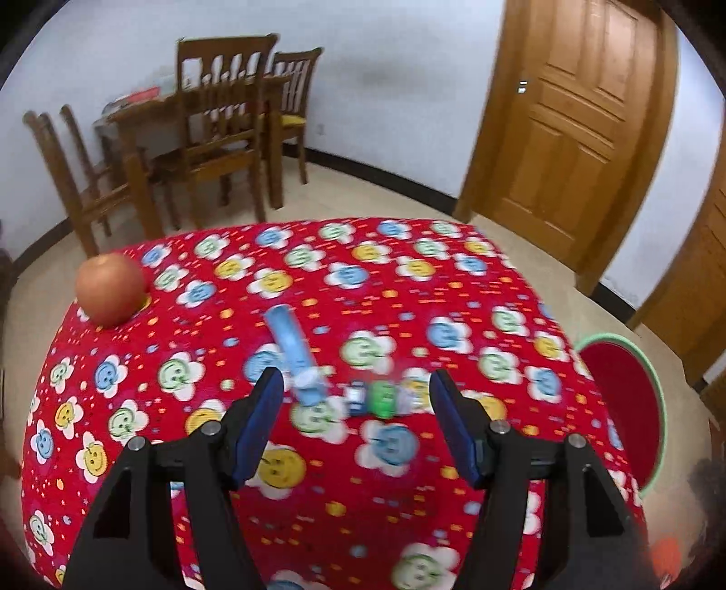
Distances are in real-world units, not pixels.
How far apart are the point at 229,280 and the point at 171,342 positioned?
0.083 metres

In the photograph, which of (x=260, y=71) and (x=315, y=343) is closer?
(x=315, y=343)

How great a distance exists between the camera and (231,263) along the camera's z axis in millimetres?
262

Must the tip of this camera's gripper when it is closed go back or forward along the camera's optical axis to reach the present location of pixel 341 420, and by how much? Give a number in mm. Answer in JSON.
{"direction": "forward", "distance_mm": 36}

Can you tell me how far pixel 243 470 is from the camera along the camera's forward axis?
0.214ft

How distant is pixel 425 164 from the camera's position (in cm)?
151.1

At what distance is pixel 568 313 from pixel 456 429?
1.447 m

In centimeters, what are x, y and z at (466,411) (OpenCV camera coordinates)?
(3.6, 3.8, 8.5)

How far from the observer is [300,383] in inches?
6.52

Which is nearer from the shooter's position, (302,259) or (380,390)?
(380,390)

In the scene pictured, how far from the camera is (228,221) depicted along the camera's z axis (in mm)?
1326

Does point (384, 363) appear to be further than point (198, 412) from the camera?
Yes

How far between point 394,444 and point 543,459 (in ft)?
0.367

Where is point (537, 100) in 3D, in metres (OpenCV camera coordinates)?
(0.999, -1.123, 1.014)

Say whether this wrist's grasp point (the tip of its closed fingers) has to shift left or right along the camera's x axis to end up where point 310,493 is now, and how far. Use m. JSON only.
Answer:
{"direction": "left", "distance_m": 0.028}

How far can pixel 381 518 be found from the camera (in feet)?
0.403

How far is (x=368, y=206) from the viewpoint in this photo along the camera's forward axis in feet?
5.146

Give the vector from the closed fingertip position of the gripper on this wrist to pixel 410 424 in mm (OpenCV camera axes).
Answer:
(33, 46, 37)

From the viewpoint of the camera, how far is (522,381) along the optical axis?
0.195 meters

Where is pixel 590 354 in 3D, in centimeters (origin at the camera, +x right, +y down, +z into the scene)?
(32.4, 7.6, 28.8)

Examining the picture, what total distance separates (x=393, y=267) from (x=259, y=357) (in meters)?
0.159

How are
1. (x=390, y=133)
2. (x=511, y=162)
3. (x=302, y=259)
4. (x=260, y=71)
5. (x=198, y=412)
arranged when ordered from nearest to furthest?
(x=198, y=412)
(x=302, y=259)
(x=260, y=71)
(x=511, y=162)
(x=390, y=133)

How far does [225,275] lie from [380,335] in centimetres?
15.9

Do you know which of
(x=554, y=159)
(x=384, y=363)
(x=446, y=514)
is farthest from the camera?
(x=554, y=159)

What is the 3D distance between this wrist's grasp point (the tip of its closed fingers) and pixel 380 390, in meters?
0.043

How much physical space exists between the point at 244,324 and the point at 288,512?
0.145m

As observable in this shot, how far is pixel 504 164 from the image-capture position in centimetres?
138.6
